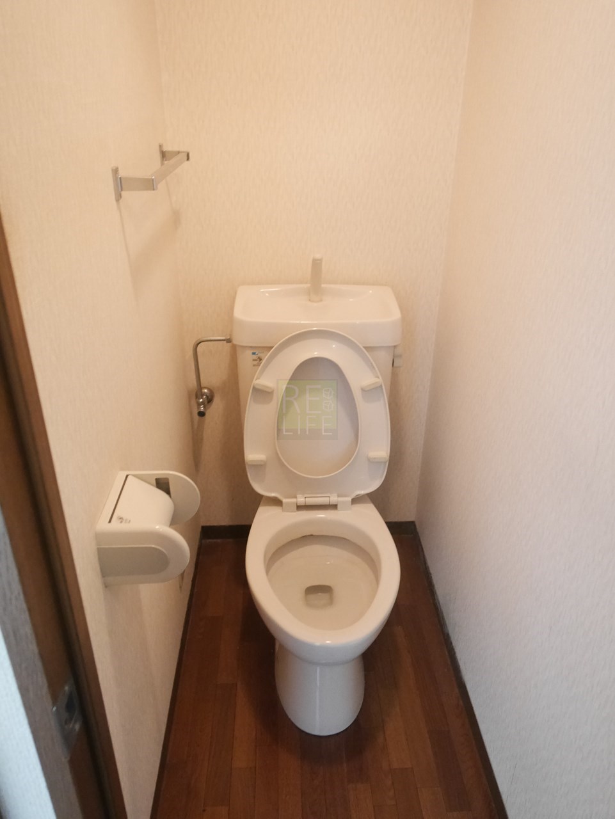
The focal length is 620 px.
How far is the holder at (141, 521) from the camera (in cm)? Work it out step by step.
Edges: (147, 471), (147, 584)
Physical size ≈ 18.3 cm
Size in pixels = 584 - 471 = 113 px
Depth = focal length × physical size / size in pixels = 620 × 18.3 / 113 = 100.4 cm
